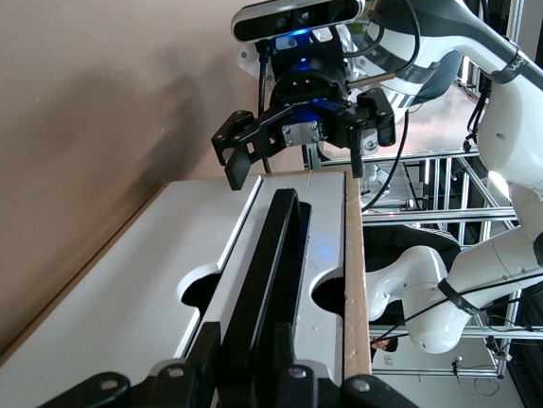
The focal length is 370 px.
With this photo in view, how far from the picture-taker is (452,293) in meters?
0.747

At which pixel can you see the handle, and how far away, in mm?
[272,248], 209 mm

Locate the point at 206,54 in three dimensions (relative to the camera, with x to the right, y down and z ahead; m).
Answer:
(-0.098, -0.225, 0.550)

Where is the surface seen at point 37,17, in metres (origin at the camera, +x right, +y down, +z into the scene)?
(-0.162, -0.129, 0.251)

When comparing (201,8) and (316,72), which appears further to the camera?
(201,8)

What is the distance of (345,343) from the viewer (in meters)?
0.182

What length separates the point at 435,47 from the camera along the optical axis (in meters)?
0.437

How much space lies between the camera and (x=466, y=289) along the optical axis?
0.727 m

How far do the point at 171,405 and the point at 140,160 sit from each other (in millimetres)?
304

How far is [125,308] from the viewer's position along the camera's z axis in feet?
0.760

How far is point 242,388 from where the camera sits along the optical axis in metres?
0.144

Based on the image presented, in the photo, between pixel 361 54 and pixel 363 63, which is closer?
pixel 361 54

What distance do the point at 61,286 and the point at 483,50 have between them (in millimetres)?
498

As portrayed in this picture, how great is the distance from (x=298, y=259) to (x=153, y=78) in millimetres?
278

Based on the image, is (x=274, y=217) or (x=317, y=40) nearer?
(x=274, y=217)

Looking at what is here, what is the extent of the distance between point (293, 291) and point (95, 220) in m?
0.181

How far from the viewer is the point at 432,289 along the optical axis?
31.00 inches

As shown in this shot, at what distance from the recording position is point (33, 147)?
0.242m
